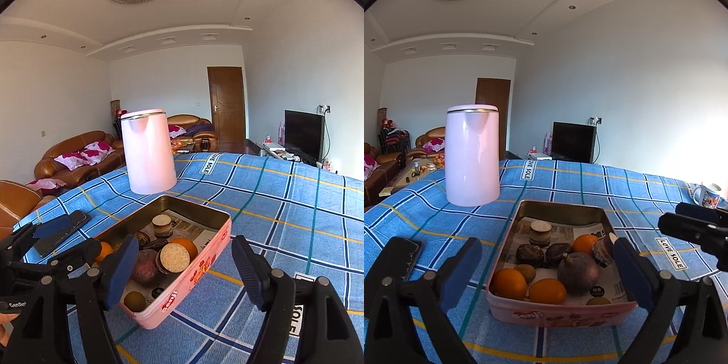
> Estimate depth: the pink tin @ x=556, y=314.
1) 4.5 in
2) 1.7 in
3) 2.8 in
1)
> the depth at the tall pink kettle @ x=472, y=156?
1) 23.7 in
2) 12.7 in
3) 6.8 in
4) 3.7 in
2)
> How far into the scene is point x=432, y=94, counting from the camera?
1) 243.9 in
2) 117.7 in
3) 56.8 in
2)
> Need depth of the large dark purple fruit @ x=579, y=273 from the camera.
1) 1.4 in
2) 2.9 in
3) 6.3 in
3)
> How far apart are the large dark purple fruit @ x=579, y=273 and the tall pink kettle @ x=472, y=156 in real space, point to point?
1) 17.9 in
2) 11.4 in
2)
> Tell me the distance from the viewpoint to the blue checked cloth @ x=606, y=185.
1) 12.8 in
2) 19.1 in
2)
